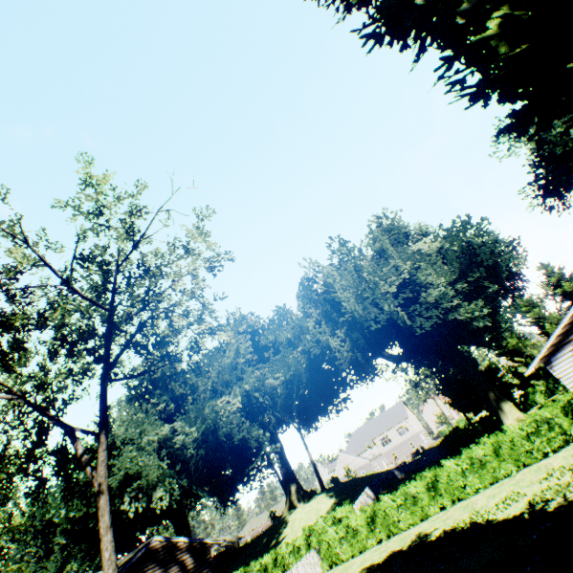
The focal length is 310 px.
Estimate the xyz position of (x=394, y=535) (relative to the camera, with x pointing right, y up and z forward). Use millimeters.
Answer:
(6596, -15145, 18956)

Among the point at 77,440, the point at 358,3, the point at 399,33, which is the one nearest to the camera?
the point at 399,33

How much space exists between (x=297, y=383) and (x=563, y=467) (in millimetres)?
34279

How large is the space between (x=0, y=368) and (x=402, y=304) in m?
27.9

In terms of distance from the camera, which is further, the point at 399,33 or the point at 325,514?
the point at 325,514

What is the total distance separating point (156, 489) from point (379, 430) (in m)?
61.6

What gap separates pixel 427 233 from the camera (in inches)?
1586

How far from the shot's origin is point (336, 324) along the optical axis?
109 feet

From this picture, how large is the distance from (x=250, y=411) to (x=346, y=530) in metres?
22.3

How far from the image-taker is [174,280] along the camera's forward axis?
18250 millimetres

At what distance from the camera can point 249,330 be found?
49.2m

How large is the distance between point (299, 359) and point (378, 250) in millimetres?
16937

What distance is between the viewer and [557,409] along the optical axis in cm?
1641

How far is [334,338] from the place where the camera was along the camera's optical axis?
99.9 ft

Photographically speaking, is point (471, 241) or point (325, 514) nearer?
point (471, 241)

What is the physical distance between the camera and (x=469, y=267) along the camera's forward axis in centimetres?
2844

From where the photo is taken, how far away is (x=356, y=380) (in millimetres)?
32713

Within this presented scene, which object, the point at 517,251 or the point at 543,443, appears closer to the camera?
the point at 543,443

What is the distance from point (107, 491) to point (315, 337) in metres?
20.7

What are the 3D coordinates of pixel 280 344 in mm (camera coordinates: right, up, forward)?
(-989, -10269, 54218)

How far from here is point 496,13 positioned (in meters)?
4.61

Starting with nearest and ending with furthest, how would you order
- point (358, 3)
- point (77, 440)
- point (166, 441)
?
1. point (358, 3)
2. point (77, 440)
3. point (166, 441)

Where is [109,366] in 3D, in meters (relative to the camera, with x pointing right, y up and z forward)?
(-9.41, -4.26, 16.32)
